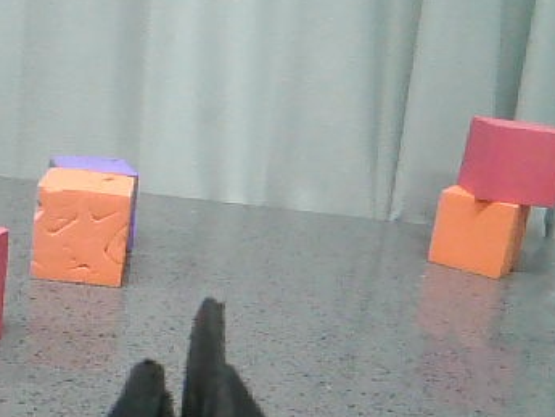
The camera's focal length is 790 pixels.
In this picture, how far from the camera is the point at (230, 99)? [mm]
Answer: 779 mm
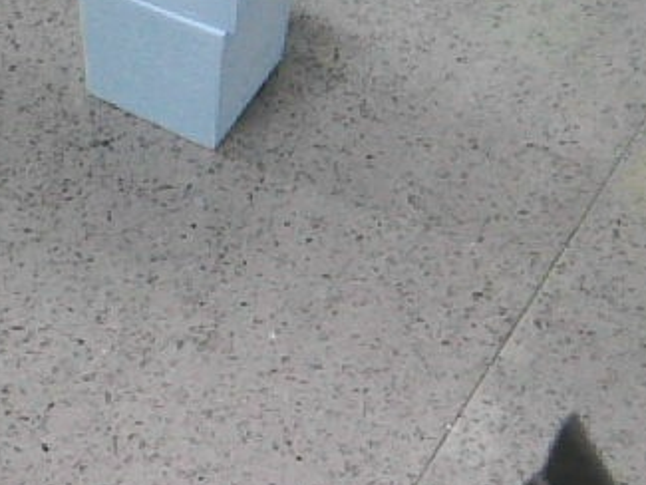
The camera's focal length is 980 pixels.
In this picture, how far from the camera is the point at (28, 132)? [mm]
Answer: 372 mm
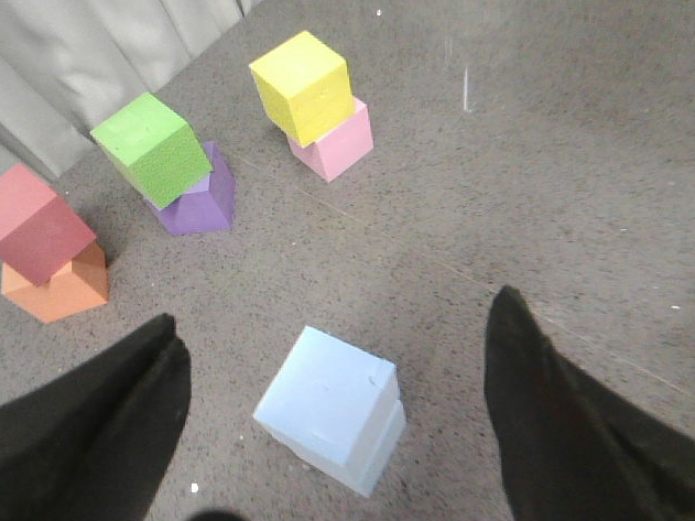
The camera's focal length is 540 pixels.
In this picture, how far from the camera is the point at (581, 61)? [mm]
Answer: 571 mm
